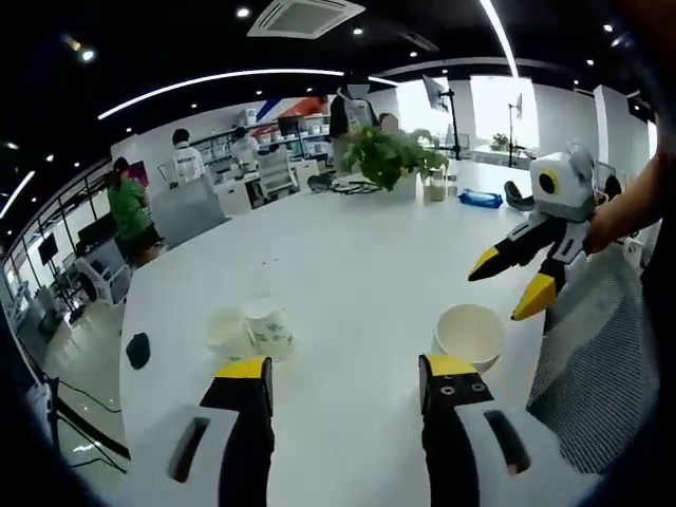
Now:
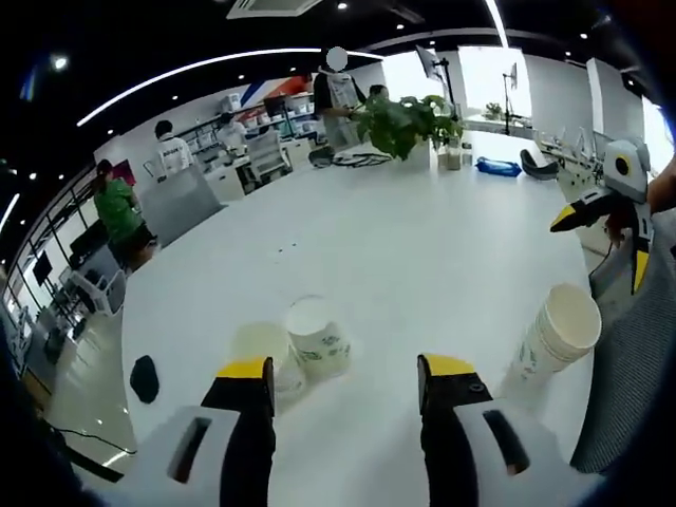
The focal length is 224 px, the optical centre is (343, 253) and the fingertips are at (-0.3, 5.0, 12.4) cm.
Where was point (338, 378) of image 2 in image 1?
[282, 361]
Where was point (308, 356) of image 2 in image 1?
[259, 337]
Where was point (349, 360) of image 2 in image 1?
[291, 348]
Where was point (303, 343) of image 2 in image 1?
[255, 326]
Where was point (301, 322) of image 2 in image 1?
[255, 311]
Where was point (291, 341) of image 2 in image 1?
[248, 325]
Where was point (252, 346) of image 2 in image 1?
[219, 328]
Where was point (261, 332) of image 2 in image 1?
[229, 316]
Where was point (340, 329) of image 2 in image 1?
[284, 320]
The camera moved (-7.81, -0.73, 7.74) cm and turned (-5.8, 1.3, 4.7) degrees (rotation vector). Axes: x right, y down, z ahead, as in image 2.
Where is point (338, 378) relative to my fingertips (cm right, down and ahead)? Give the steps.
In image 1: (282, 361)
Lens distortion: too large to triangulate
Estimated depth: about 23.0 cm
Right of the camera: about -0.6 cm
Down from the camera: about 14.5 cm
From the fingertips = (right, down, depth) - fingertips = (-0.6, 14.5, 23.0) - (-0.3, 5.0, 12.4) = (-0.3, 9.5, 10.6) cm
If I closed now, would that point be between the fingertips? no
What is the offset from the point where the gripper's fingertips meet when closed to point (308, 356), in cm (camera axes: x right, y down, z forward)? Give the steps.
In image 1: (259, 337)
Lens distortion: too large to triangulate
Estimated depth: about 20.9 cm
Right of the camera: about -3.5 cm
Down from the camera: about 10.5 cm
From the fingertips = (right, down, depth) - fingertips = (-3.5, 10.5, 20.9) - (-0.3, 5.0, 12.4) = (-3.2, 5.5, 8.5) cm
If I closed now, would that point be between the fingertips? no
